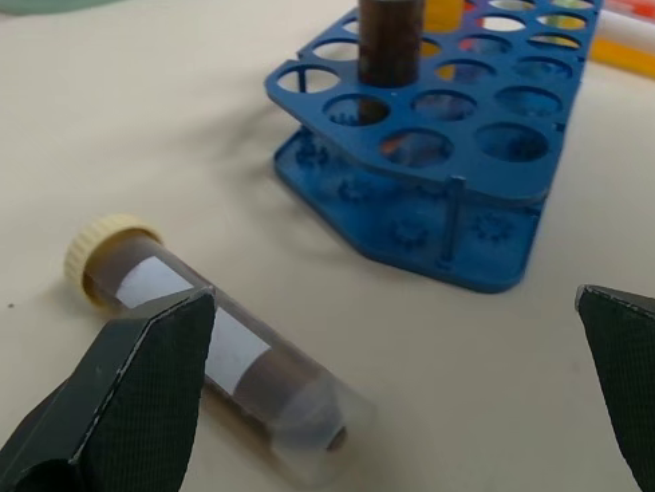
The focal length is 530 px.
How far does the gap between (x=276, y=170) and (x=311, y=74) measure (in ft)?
0.162

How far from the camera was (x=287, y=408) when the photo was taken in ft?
0.483

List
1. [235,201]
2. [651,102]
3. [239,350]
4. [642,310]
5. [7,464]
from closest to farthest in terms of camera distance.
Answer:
[7,464] < [642,310] < [239,350] < [235,201] < [651,102]

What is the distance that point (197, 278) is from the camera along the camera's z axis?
184 mm

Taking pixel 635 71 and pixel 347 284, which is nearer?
pixel 347 284

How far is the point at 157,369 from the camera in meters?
0.076

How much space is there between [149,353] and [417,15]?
0.620 ft

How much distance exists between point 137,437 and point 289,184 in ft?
0.637

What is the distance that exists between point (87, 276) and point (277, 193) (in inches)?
3.86

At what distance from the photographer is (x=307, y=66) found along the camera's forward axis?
0.244 metres

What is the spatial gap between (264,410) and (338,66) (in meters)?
0.159

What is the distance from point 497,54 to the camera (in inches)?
10.71

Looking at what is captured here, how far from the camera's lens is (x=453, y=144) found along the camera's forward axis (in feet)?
0.653

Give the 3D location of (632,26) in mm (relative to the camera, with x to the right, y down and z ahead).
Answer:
(197, -142, 336)

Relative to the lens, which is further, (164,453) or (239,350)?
(239,350)

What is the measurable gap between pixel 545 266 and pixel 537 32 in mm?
136

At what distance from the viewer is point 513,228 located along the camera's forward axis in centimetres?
22.6

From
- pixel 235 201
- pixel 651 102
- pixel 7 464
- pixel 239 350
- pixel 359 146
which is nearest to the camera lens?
pixel 7 464

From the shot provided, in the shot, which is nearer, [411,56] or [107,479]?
[107,479]

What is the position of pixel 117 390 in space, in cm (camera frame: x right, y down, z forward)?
(-2.5, 1.8, 6.5)

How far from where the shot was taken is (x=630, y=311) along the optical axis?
3.26 inches

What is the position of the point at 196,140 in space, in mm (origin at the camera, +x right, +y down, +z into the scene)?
(-70, -57, 292)

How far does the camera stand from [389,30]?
0.215 meters
